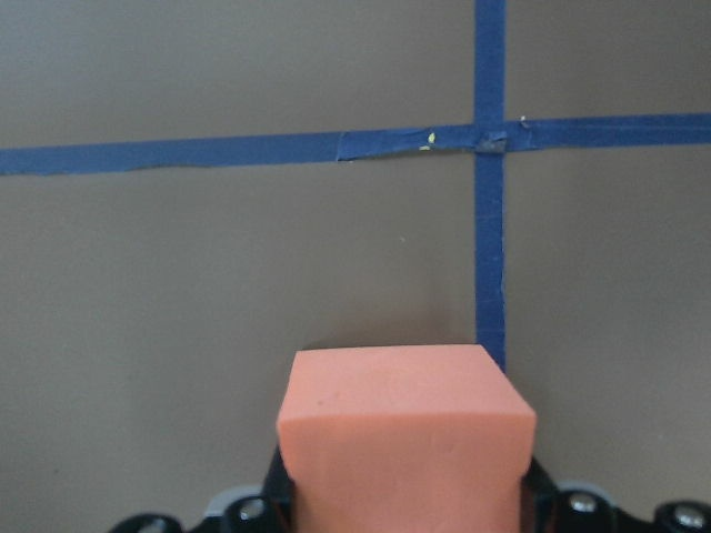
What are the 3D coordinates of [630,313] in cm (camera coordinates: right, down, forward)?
(9.2, 1.5, 17.3)

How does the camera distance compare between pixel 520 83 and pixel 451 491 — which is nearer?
pixel 451 491

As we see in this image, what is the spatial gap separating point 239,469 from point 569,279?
0.435 feet

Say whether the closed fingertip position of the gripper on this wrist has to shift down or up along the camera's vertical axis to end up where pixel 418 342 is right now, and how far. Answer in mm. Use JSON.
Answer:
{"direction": "up", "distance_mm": 32}

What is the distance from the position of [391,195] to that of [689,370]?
4.60 inches

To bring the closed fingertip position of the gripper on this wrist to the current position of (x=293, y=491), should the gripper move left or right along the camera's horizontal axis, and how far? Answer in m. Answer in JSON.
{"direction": "left", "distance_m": 0.027}

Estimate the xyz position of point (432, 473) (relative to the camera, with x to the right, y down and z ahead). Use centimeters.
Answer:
(1.8, 4.8, 12.1)

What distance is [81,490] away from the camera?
18.8 cm

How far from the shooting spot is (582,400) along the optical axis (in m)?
0.176

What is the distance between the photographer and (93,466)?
0.614ft

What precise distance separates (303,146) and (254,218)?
30 millimetres

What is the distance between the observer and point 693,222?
0.170m

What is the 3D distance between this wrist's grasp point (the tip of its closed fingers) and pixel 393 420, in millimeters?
48

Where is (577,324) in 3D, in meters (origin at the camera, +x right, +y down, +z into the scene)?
(0.074, 0.019, 0.174)

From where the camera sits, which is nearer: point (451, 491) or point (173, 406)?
point (451, 491)

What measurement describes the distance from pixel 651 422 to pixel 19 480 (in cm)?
22.7

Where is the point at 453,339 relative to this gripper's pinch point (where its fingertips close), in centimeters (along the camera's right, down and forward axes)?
(2.1, -3.3, 1.6)

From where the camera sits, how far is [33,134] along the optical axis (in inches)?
7.04

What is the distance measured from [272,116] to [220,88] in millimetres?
20

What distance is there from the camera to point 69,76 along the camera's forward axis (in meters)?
0.177

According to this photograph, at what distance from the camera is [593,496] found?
109mm

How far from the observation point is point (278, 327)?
18.0 centimetres

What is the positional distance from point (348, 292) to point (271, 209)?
0.039 m

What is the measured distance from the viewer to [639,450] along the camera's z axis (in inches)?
6.96
